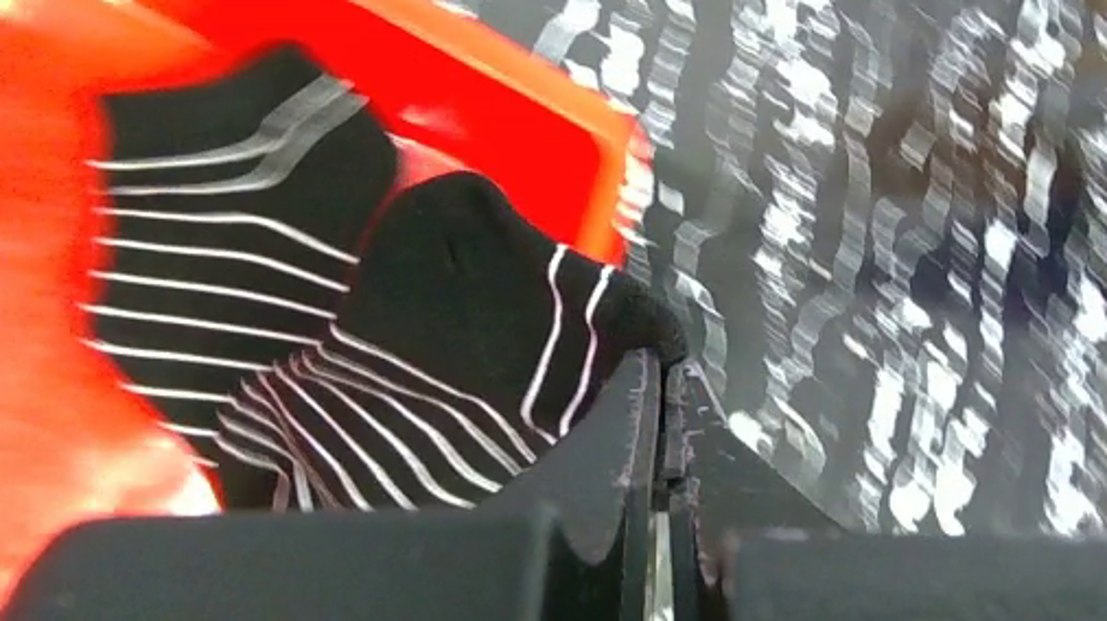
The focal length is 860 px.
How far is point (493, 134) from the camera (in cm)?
30.3
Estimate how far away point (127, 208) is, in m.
0.265
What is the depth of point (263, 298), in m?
0.280
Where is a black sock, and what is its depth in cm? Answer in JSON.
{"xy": [248, 182], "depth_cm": 28.0}
